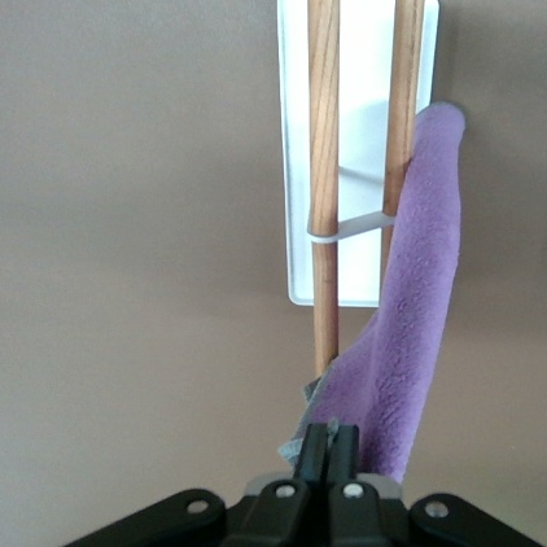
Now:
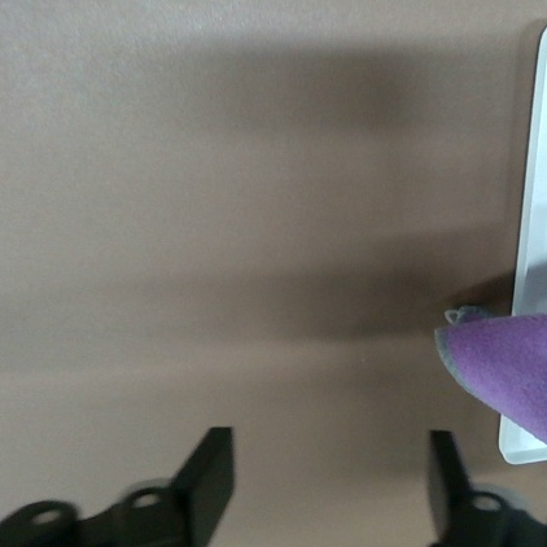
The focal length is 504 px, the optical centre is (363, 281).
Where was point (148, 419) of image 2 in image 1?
[52, 231]
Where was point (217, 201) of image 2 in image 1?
[83, 89]
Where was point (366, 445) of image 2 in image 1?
[195, 274]
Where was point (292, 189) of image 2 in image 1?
[129, 87]
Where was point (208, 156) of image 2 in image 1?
[76, 59]
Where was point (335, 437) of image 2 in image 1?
[173, 264]
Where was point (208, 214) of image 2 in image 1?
[79, 97]
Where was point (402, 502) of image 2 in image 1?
[226, 322]
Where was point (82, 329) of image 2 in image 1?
[8, 164]
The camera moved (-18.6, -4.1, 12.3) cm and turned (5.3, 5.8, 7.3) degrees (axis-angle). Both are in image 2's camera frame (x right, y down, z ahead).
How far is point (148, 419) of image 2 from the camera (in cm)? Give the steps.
Match in image 1: (52, 231)
Lens distortion: small
With the camera's turn undone = (52, 231) rotated by (-5.3, -5.8, -7.3) degrees = (-24, 322)
Parallax in x = -24 - 148 = -172 px
Pixels from centre = -24 - 363 = -387 px
Depth = (focal length * move right - pixels from centre * move ahead) / parallax = (504 * (-18.6) - (-387) * 12.3) / (-172) = (-9374.4 - (-4760.1)) / (-172) = -4614.3 / (-172) = 26.8 cm
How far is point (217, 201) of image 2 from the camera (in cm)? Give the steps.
Match in image 1: (83, 89)
Lens distortion: small
With the camera's turn undone = (83, 89) rotated by (-5.3, -5.8, -7.3) degrees = (1, 171)
Parallax in x = 1 - 217 = -216 px
Pixels from centre = 1 - 363 = -362 px
Depth = (focal length * move right - pixels from centre * move ahead) / parallax = (504 * (-18.6) - (-362) * 12.3) / (-216) = (-9374.4 - (-4452.6)) / (-216) = -4921.8 / (-216) = 22.8 cm
